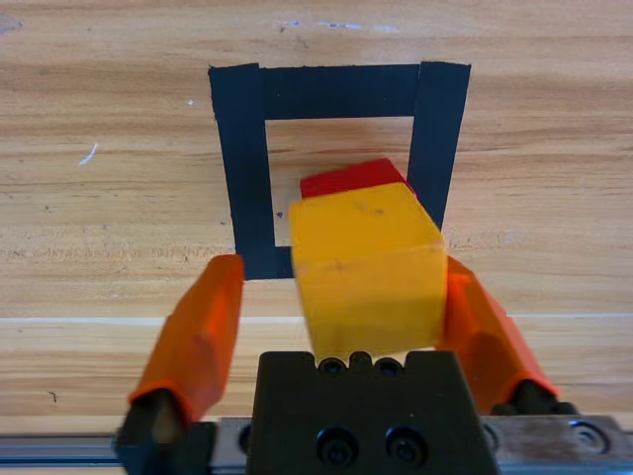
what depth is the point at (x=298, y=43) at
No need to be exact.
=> 15cm.
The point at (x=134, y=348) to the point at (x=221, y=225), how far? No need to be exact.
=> 11cm.
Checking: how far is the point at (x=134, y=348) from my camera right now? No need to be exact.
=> 23cm.
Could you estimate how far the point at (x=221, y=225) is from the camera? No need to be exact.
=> 19cm.
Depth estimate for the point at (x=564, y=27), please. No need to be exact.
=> 14cm.
